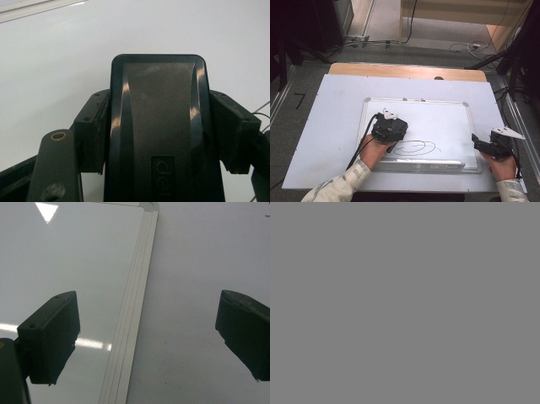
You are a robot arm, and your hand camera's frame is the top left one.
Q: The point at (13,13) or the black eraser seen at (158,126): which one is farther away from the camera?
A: point at (13,13)
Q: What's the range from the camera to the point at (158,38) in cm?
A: 18.7
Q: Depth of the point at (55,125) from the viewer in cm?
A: 13.4
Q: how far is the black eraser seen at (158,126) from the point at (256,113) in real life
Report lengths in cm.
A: 13.0
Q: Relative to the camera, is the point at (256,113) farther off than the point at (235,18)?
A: No
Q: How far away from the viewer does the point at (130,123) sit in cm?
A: 8.0
